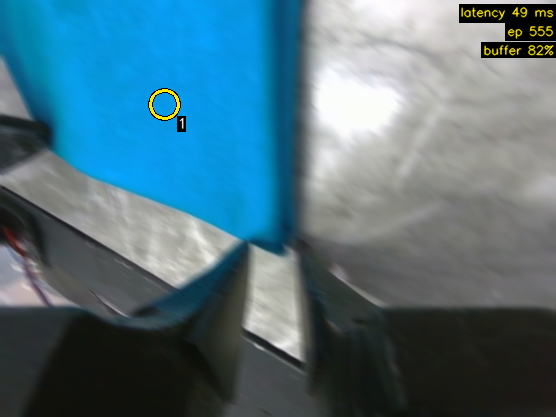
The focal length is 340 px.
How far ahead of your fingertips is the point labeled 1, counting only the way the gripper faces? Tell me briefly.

Approx. 0.041 m.

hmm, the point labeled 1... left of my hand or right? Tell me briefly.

The point labeled 1? left.

